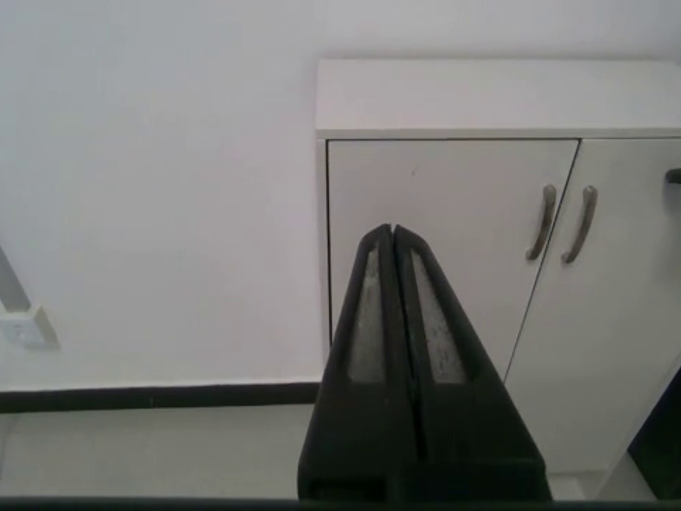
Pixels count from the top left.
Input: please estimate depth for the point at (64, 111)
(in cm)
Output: Roughly 60.4 cm
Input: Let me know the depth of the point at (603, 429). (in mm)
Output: Roughly 646 mm
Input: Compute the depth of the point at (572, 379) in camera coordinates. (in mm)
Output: Roughly 577 mm
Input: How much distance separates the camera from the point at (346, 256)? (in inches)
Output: Roughly 17.1 in
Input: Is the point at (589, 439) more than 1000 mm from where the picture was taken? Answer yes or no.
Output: No
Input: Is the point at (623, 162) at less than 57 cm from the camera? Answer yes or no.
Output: Yes
